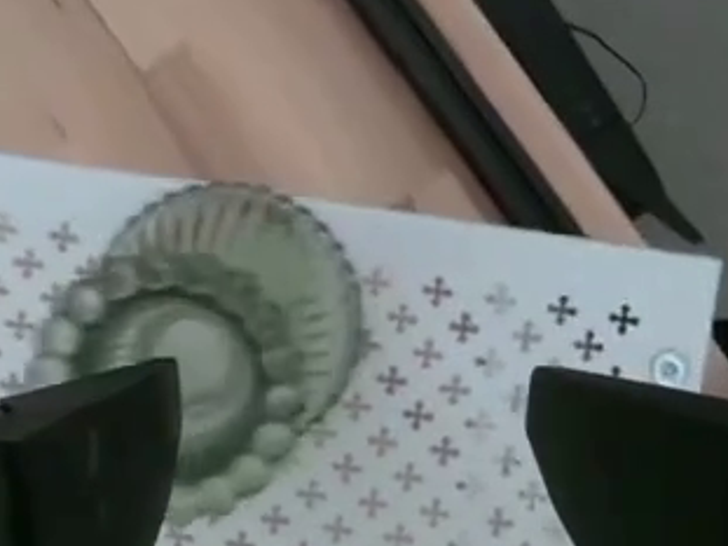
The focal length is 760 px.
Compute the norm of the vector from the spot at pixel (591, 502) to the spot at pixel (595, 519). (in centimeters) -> About 0.2 cm.
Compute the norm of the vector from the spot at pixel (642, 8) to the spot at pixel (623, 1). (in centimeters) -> About 3.1 cm.
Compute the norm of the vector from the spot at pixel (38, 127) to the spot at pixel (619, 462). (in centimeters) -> About 31.7 cm.
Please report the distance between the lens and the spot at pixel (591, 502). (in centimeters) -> Close to 8.8 cm.
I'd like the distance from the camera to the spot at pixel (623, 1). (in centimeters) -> Around 121.2 cm.
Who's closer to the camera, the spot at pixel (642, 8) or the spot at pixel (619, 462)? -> The spot at pixel (619, 462) is nearer the lens.
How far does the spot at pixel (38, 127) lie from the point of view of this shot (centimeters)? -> That's 33.4 cm.
